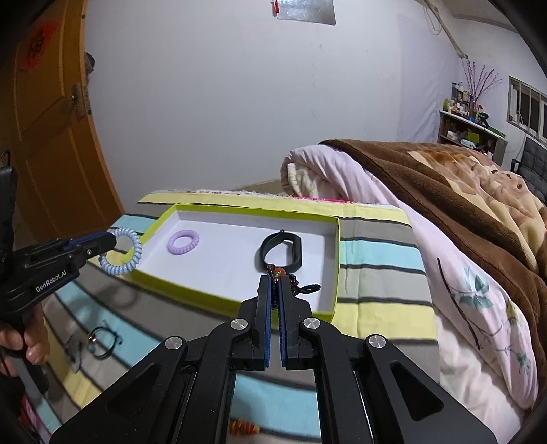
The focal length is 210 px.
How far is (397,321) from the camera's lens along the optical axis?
183 mm

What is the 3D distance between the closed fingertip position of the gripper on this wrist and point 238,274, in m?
0.14

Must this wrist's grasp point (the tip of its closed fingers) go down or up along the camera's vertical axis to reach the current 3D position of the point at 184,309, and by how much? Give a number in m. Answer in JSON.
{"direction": "down", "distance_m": 0.059}

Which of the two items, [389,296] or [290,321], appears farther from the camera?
[389,296]

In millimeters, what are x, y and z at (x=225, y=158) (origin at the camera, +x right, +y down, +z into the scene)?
(-293, -442, 1235)

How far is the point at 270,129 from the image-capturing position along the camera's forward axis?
1.20 metres

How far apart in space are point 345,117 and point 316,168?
0.99 m

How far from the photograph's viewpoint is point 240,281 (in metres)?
0.25

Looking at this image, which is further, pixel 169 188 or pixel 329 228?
pixel 169 188

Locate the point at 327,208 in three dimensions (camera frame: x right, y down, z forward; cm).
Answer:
(9.6, -3.6, 35.7)

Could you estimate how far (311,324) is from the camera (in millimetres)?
75

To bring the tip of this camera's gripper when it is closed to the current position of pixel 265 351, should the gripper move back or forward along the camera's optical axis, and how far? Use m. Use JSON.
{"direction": "back", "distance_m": 0.062}

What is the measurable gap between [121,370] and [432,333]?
352mm

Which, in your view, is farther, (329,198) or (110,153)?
(110,153)

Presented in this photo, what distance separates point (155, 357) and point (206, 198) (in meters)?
0.40

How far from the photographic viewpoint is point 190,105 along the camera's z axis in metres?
0.98

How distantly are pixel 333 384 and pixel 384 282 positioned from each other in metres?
0.22

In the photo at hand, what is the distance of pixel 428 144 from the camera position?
2.308 ft

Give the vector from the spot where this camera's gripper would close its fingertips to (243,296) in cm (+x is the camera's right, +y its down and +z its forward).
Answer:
(-3.4, 4.2, 10.5)

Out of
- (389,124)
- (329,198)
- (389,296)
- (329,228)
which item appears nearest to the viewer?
(389,296)

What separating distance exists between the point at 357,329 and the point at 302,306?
0.454ft

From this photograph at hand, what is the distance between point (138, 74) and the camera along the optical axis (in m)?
0.76

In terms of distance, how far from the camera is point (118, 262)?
0.941ft

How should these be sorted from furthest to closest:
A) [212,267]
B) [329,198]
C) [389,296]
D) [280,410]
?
[329,198], [212,267], [389,296], [280,410]

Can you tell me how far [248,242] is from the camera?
305 millimetres

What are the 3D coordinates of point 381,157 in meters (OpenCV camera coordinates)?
(0.323, -0.214, 0.540)

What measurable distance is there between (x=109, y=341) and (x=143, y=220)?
264 millimetres
